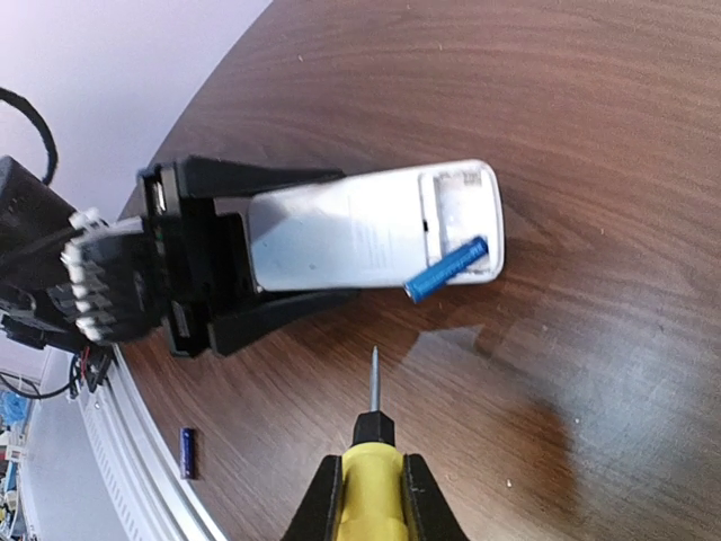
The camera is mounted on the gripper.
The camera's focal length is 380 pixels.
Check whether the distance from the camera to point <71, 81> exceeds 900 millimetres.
No.
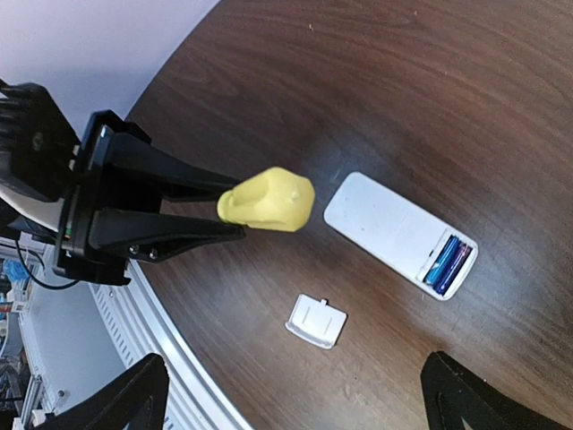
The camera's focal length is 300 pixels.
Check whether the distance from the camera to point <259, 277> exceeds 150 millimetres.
Yes.
